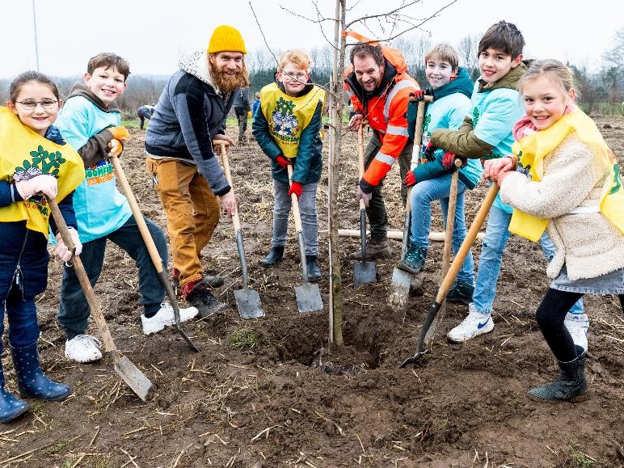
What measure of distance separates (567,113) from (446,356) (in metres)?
1.79

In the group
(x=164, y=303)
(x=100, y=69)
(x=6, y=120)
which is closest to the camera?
(x=6, y=120)

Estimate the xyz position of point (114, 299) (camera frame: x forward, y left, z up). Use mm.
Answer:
(5078, 1749, -579)

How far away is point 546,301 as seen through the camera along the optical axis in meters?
2.97

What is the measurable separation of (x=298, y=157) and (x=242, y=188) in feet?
14.4

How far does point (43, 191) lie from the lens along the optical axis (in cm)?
298

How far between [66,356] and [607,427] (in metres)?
3.44

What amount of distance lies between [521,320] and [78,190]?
338 centimetres

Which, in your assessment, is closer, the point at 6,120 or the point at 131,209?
the point at 6,120

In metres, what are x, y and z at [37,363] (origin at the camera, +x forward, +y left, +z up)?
(3.52, 1.68, -0.79)

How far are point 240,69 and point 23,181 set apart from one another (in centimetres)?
198

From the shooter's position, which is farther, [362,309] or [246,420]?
[362,309]

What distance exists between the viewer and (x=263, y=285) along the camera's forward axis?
17.4ft

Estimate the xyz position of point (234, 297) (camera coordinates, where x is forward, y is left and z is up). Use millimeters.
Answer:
(4902, 661, -548)

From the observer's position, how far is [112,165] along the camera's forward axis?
12.9 ft

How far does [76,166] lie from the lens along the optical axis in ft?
10.7

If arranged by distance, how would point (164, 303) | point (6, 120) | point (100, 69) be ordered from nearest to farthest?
point (6, 120)
point (100, 69)
point (164, 303)

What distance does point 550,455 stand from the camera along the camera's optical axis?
9.30 feet

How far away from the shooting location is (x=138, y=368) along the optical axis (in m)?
3.78

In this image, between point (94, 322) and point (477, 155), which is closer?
point (477, 155)

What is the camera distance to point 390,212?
7.97m

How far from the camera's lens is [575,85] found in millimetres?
2843

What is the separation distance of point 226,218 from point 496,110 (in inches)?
188
